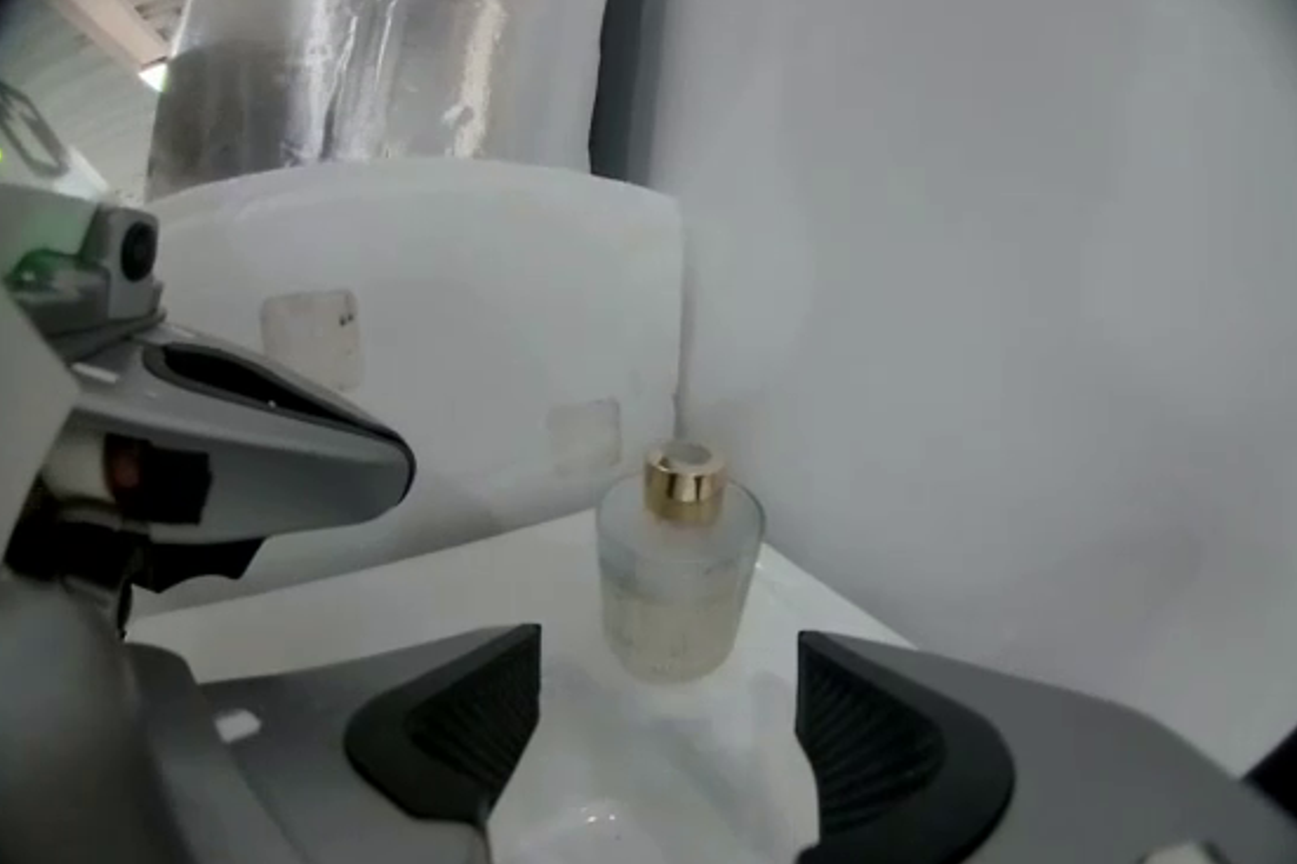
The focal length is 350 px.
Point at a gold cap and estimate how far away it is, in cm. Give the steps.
Position in the image: (686, 474)
Edge pixels: (646, 483), (726, 483)
Span in pixels = 726 - 646 = 80 px
Real span: about 2.7 cm
Depth = focal length * real span / span in pixels = 350 * 2.7 / 80 = 11.8 cm
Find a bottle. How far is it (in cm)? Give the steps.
Position in the image: (679, 533)
Edge pixels: (601, 562), (754, 562)
Span in pixels = 754 - 601 = 153 px
Real span: about 5.3 cm
Depth = focal length * real span / span in pixels = 350 * 5.3 / 153 = 12.1 cm
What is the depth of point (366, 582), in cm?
15.7
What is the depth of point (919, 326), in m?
0.139
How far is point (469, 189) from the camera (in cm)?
15.7
